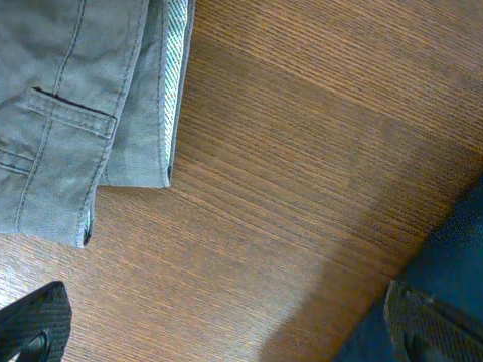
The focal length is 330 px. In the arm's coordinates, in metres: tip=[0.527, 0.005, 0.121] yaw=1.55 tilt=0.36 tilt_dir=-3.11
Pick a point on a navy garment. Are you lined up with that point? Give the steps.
Navy garment: pixel (481, 265)
Where the gripper would land: (232, 213)
Error right in the picture ≈ 0.157 m
Error up in the picture ≈ -0.027 m
Picture right, in the arm's axes = (cos(yaw), sin(yaw)) = (cos(1.55), sin(1.55)) = (0.021, 1.000)
Picture up, in the arm's axes = (-sin(yaw), cos(yaw)) = (-1.000, 0.021)
Move = error right × picture right + error up × picture up = 0.157 × (0.021, 1.000) + (-0.027) × (-1.000, 0.021) = (0.030, 0.156) m
Target = tip + move = (0.527, 0.005) + (0.030, 0.156) = (0.557, 0.161) m
Length of the move = √(0.030² + 0.156²) = 0.159 m
Lined up (within 0.02 m)? 0.159 ≥ 0.02, so no
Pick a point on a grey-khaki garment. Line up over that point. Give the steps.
Grey-khaki garment: pixel (44, 76)
Where the gripper would land: (232, 213)
Error right in the picture ≈ -0.100 m
Error up in the picture ≈ 0.080 m
Picture right, in the arm's axes = (cos(yaw), sin(yaw)) = (cos(1.55), sin(1.55)) = (0.021, 1.000)
Picture up, in the arm's axes = (-sin(yaw), cos(yaw)) = (-1.000, 0.021)
Move = error right × picture right + error up × picture up = -0.100 × (0.021, 1.000) + 0.080 × (-1.000, 0.021) = (-0.082, -0.098) m
Target = tip + move = (0.527, 0.005) + (-0.082, -0.098) = (0.445, -0.093) m
Length of the move = √((-0.082)² + (-0.098)²) = 0.128 m
Lined up already (within 0.02 m)? 0.128 ≥ 0.02, so no
